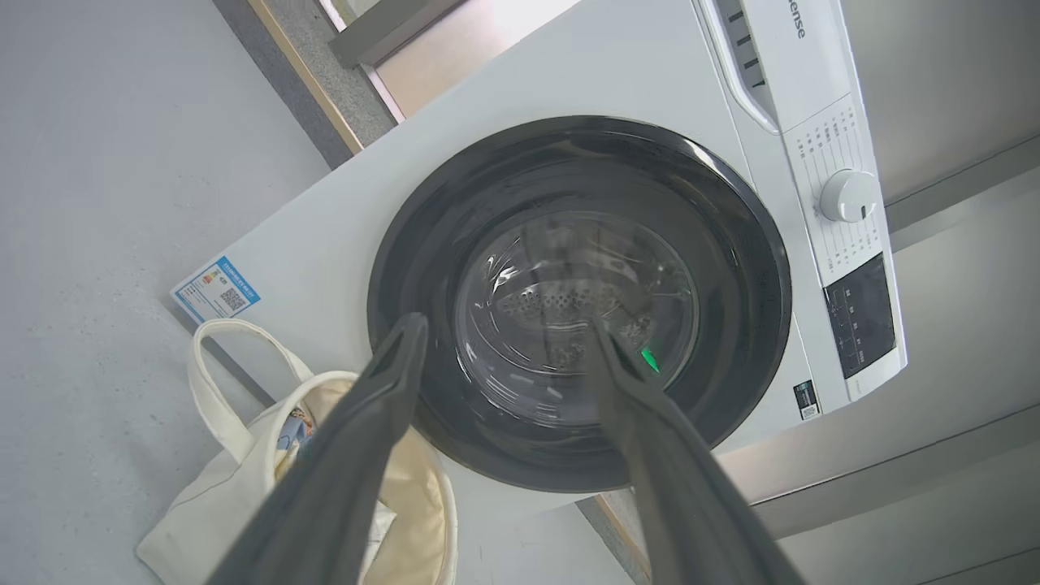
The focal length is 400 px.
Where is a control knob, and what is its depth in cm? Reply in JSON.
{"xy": [846, 196], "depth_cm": 39.5}
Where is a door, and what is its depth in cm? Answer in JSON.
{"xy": [731, 325], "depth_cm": 45.1}
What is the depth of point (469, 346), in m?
0.507
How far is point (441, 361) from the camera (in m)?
0.488
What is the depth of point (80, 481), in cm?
39.2
